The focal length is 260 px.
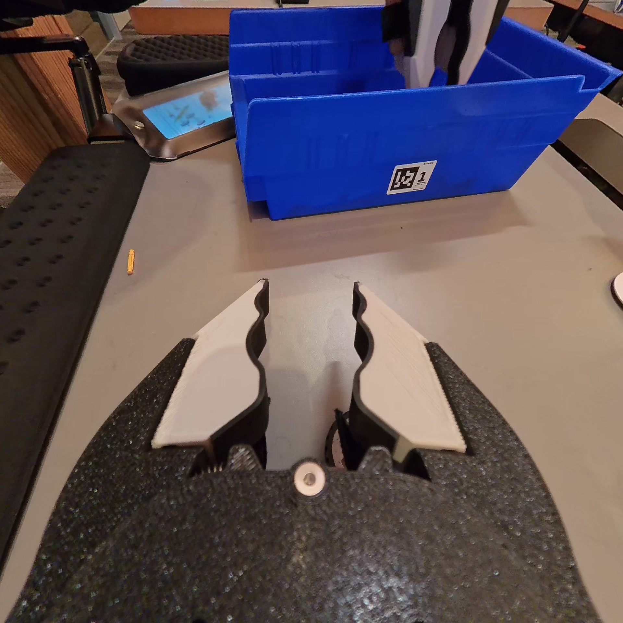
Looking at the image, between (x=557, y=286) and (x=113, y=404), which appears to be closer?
(x=113, y=404)

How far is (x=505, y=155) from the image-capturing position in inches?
9.61

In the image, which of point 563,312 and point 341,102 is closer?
point 341,102

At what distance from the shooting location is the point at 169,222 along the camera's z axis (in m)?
0.253

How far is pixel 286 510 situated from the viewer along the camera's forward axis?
47 mm

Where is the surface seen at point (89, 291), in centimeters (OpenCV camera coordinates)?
(-16.7, -1.5, 19.7)

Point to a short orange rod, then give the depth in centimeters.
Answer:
(130, 262), 22.2 centimeters

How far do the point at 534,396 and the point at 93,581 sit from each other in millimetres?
225

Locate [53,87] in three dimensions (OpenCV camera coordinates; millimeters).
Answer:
(-420, -366, 426)

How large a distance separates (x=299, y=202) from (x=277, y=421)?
187 millimetres

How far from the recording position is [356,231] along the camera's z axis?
0.825 ft

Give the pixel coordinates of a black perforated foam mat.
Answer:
[50, 269]

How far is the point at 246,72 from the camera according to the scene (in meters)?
0.304

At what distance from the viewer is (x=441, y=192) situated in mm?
271

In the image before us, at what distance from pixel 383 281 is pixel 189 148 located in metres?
0.283

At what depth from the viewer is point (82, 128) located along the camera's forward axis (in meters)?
0.480

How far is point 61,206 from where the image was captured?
233mm

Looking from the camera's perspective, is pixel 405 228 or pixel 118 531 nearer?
pixel 118 531

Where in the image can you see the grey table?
(472, 303)

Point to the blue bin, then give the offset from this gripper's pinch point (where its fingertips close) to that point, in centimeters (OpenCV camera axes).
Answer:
(337, 152), offset (2.0, -11.0, 5.2)

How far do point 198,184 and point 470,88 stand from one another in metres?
0.256

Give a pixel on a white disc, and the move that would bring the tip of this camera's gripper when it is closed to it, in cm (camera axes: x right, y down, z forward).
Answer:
(618, 290), offset (25.1, -0.3, 6.2)

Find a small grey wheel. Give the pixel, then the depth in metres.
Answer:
[334,448], 0.153 metres
